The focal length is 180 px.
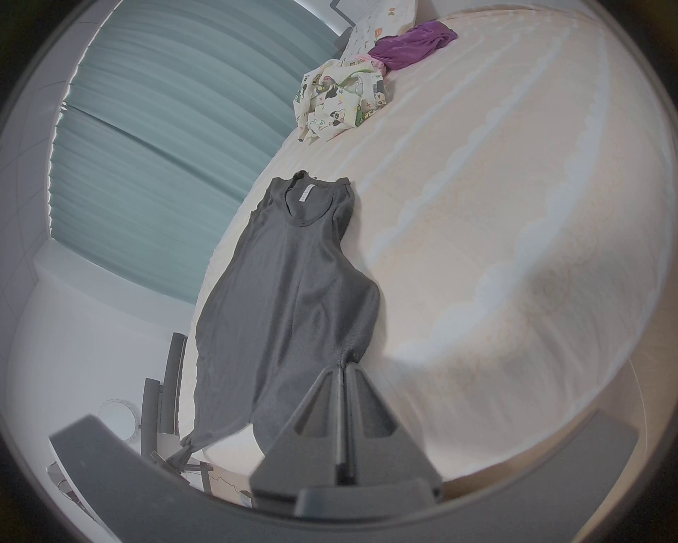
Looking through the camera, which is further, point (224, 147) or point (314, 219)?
point (224, 147)

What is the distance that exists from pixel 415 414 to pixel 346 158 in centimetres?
27.7

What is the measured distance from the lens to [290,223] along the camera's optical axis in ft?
0.762

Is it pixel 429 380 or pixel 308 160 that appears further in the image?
pixel 308 160

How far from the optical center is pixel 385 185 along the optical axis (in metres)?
0.153

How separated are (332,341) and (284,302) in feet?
0.286

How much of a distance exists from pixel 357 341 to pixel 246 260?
33.4 centimetres

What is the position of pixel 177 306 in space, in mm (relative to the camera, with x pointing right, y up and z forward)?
(-2167, -467, 1947)

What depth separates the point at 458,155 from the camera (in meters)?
0.107

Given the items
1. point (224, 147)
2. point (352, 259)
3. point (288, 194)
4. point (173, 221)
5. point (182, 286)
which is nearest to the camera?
point (352, 259)

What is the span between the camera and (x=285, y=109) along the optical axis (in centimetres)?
111.9

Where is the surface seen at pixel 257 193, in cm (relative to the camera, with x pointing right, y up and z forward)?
(-35.1, 33.5, 72.0)

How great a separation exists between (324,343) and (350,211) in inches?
4.51

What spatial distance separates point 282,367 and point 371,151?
0.248 meters

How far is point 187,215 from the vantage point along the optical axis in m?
1.406

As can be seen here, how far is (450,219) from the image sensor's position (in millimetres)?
99

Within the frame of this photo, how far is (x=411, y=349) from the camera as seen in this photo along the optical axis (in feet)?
0.290

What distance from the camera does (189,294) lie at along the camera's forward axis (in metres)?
2.026

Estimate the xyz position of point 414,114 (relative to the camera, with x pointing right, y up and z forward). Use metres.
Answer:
(0.087, 0.182, 0.164)

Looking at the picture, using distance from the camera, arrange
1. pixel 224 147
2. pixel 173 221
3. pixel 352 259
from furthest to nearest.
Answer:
pixel 173 221, pixel 224 147, pixel 352 259

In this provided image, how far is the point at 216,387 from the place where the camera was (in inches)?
9.87

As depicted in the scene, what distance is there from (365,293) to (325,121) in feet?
1.239

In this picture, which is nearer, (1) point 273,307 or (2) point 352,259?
(2) point 352,259
